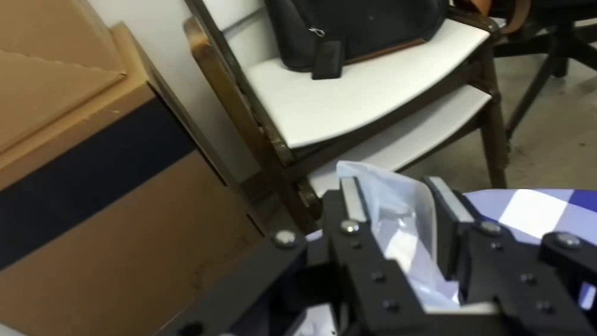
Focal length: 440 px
### Estimate how far from the lens the point at (x=432, y=74) is. Tell me briefly.
The distance from the camera to the point at (x=432, y=74) is 0.853 m.

### Give me the depth of the point at (x=499, y=119). Tell me briefly.
The point at (x=499, y=119) lies at roughly 1.028 m from the camera.

### Find the distance between the point at (x=514, y=126) and the camera. Tell me briefly.
In camera coordinates, the point at (x=514, y=126) has a depth of 1.272 m.

